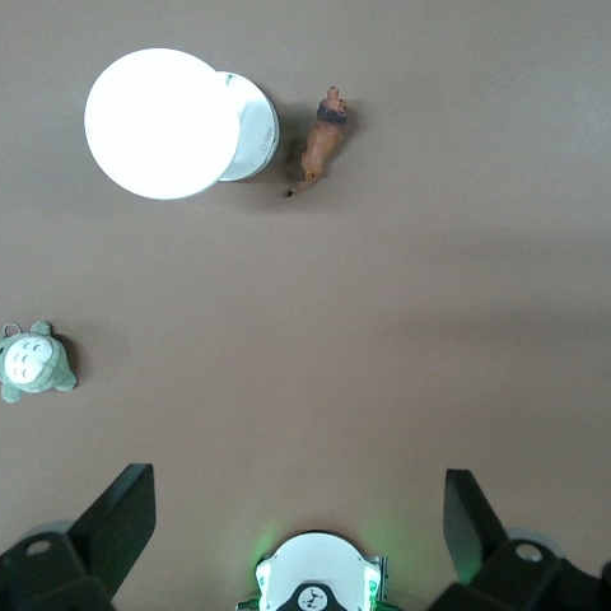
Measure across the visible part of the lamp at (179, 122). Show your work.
True size ≈ 11.3 cm
Opposite edges: (157, 49), (201, 190)
Size in pixels = sqrt((201 - 157)^2 + (190 - 49)^2) = 148 px
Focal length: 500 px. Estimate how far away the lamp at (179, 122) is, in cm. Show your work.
Depth = focal length * true size / size in pixels = 500 * 11.3 / 148 = 38.2 cm
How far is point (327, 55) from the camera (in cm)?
56.4
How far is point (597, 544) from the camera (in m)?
0.725
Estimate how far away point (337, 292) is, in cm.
63.8
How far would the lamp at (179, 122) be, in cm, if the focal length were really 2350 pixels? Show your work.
Depth = focal length * true size / size in pixels = 2350 * 11.3 / 148 = 179.4 cm
